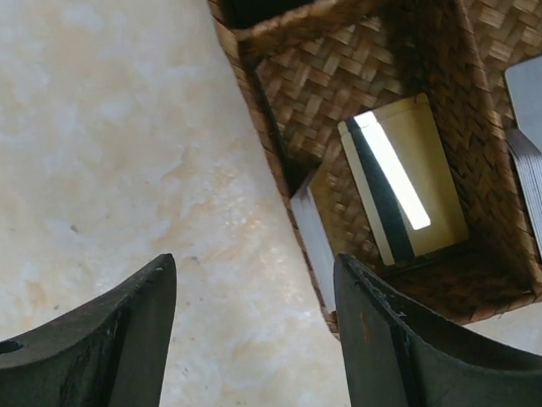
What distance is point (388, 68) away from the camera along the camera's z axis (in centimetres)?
24.4

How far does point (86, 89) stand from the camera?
0.876 ft

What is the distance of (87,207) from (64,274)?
0.052 metres

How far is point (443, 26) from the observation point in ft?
0.634

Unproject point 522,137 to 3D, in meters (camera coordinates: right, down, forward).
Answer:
(0.119, -0.031, 0.207)

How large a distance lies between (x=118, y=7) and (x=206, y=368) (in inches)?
9.35

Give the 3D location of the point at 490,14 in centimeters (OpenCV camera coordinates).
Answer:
(11.9, -10.2, 23.5)

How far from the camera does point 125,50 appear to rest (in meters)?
0.260

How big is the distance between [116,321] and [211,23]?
21.0cm

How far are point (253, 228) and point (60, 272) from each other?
5.36 inches

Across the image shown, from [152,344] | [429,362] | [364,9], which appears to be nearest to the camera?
[429,362]

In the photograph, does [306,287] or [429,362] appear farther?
[306,287]

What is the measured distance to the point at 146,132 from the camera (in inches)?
10.62

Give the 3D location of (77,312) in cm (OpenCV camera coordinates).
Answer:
(-4.1, 2.3, 9.3)

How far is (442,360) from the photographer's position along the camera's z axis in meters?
0.064

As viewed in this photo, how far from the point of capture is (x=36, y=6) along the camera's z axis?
0.259 metres

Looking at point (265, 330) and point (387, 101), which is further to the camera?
point (265, 330)

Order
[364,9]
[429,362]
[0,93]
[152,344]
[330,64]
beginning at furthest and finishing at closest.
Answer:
[0,93], [330,64], [364,9], [152,344], [429,362]

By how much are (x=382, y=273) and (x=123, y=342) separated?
20.3 centimetres

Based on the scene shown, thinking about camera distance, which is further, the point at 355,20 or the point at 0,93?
the point at 0,93

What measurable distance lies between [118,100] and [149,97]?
19 mm

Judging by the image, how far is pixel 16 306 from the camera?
0.988ft

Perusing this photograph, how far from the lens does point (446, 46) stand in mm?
196
